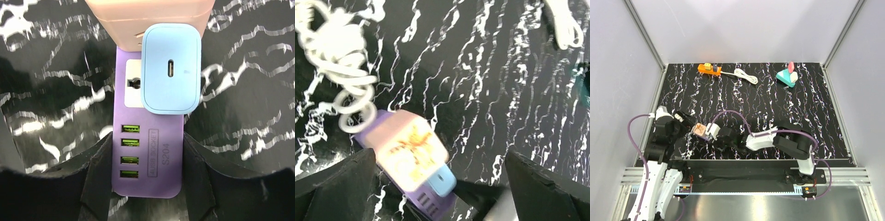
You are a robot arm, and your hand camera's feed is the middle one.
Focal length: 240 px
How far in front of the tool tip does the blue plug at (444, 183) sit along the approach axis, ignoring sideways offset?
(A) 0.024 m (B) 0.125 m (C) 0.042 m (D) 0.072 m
(C) 0.042 m
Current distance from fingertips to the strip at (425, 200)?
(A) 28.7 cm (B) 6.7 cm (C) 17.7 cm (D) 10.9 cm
(C) 17.7 cm
